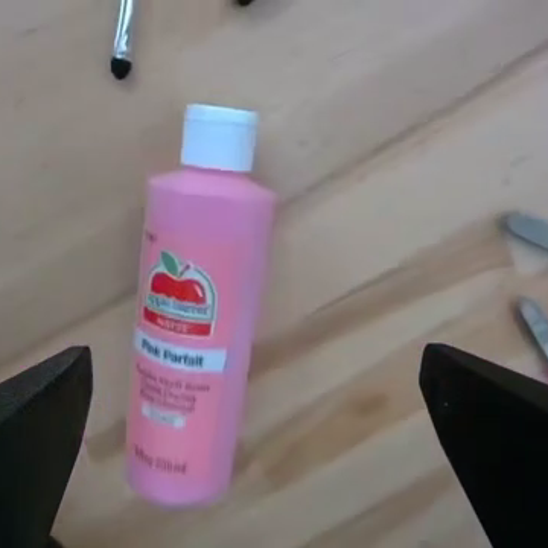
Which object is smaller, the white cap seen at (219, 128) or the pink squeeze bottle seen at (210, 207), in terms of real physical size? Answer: white cap
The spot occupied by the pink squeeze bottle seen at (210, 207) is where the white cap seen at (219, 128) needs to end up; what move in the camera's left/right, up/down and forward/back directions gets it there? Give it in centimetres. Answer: 0.3 to the left, then 2.9 down, then 0.1 back
